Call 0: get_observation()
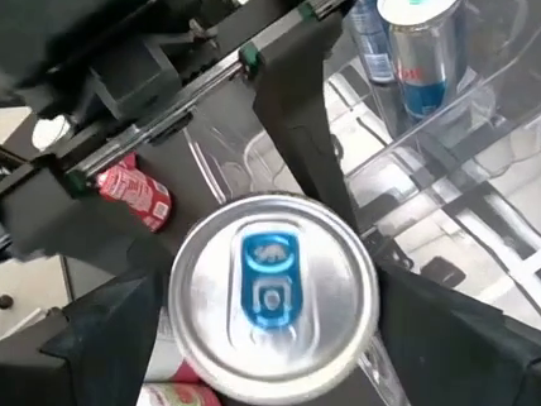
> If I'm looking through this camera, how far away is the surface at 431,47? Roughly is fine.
Its depth is about 301 mm.
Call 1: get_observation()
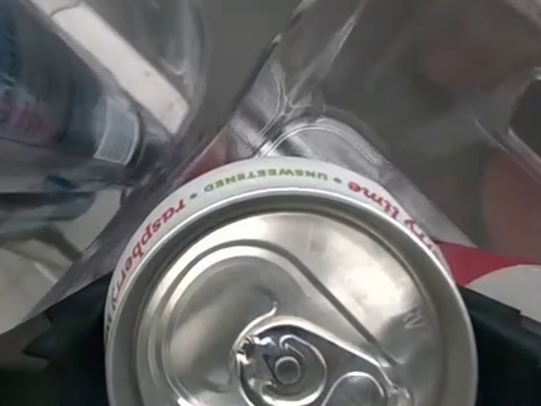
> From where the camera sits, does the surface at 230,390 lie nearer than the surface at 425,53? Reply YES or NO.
YES.
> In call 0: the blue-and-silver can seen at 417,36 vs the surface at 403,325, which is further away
It's the blue-and-silver can seen at 417,36.
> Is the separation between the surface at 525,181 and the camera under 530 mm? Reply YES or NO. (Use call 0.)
YES.
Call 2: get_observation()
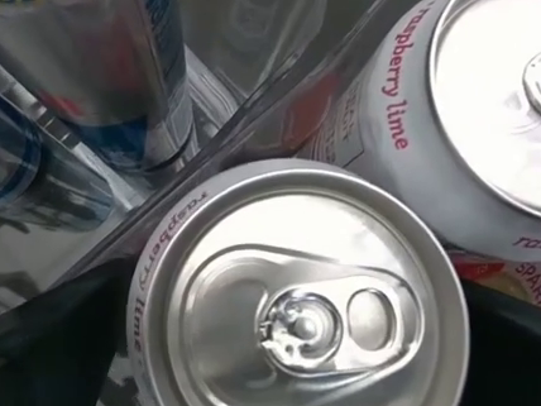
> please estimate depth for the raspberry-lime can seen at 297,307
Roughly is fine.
74 mm, roughly.
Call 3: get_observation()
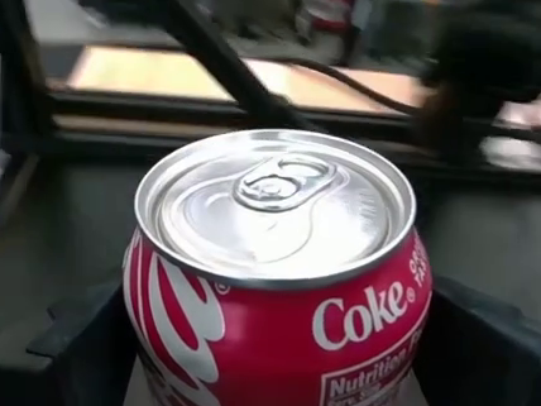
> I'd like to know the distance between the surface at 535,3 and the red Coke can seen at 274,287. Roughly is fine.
It's about 325 mm.
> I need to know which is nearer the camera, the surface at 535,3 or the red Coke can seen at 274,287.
It's the red Coke can seen at 274,287.
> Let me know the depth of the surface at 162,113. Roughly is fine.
The surface at 162,113 sits about 370 mm away.
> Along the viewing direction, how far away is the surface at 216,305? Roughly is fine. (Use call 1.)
63 mm.
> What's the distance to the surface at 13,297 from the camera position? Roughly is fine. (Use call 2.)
Approximately 181 mm.
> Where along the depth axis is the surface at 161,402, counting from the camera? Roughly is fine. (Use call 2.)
Depth: 71 mm.
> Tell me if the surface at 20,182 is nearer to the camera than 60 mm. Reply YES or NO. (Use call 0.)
NO.
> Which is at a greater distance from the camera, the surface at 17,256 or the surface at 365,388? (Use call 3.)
the surface at 17,256
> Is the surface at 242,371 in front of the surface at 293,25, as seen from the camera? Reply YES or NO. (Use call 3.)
YES.
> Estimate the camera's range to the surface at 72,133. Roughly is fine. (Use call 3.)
The camera is 334 mm from the surface at 72,133.
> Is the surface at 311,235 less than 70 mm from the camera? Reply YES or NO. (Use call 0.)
NO.
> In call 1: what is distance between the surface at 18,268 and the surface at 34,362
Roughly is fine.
Best guess: 153 mm.
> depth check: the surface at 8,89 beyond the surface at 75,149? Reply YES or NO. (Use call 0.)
NO.
